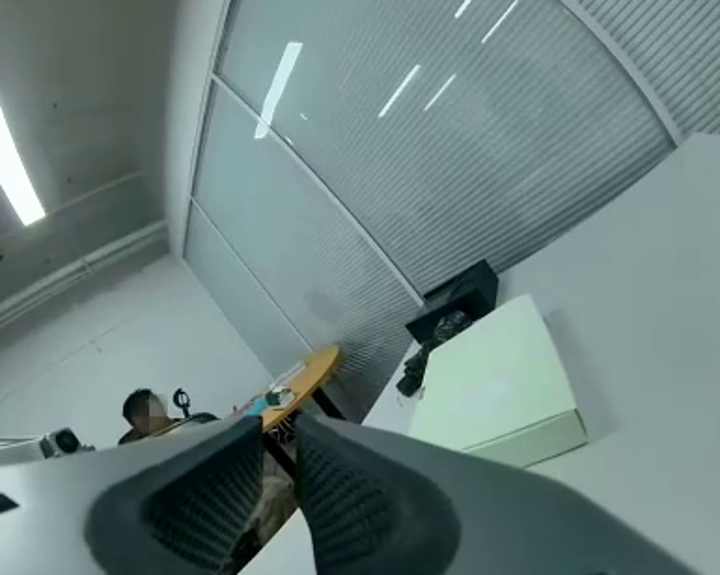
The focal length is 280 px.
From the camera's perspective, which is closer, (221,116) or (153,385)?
(221,116)

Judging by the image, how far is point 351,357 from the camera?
1780 millimetres

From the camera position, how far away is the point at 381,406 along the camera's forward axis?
0.684m

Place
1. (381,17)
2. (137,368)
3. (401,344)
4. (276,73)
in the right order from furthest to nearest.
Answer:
1. (137,368)
2. (401,344)
3. (276,73)
4. (381,17)

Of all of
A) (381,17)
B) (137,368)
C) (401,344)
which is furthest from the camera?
(137,368)

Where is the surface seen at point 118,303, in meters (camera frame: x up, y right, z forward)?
(-0.199, -2.390, 2.161)

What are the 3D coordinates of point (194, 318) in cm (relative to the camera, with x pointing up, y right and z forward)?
(-33.7, -164.6, 251.2)

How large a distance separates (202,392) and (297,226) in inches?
78.95

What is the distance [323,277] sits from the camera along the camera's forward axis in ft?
5.056

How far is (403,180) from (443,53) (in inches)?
17.47

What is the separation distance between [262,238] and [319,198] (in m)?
0.595

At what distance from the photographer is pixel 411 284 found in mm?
1257

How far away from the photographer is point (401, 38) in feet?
2.375

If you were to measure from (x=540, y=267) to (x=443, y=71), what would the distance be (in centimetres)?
62.4

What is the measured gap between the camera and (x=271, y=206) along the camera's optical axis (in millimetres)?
1461

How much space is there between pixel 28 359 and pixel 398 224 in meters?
3.474

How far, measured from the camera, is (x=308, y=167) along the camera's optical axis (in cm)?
119.4

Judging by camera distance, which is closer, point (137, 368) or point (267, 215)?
point (267, 215)

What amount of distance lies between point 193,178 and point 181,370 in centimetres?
182.2

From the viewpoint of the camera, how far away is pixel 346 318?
1.615 metres

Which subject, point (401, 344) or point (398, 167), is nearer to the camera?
point (398, 167)

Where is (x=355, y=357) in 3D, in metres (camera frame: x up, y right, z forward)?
(-0.436, -0.022, 1.760)

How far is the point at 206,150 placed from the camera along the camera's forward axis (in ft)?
4.894
